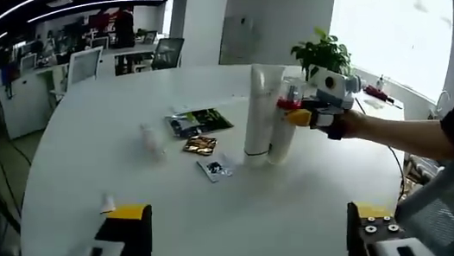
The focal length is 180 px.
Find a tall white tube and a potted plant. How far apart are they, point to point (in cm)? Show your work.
Tall white tube: at (266, 77), depth ≈ 26.2 cm
Potted plant: at (327, 54), depth ≈ 92.5 cm
Difference in the image plane ≈ 52.8 cm
Depth difference = 92.5 − 26.2 = 66.3 cm
Straight-line distance = √(difference in the image plane² + depth difference²) = √(52.8² + 66.3²) = 84.8 cm
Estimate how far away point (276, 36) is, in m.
2.84
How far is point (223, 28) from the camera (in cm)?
350.9
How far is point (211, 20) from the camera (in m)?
2.62
